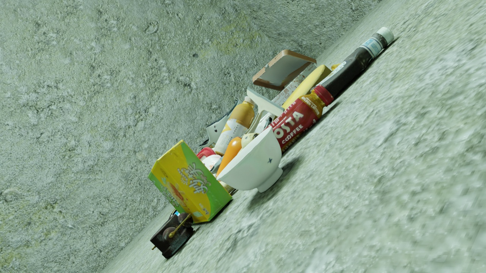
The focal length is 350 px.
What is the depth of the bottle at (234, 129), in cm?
99.4
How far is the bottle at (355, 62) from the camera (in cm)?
72.2
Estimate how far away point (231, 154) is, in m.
0.709
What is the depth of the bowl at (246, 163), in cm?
54.1
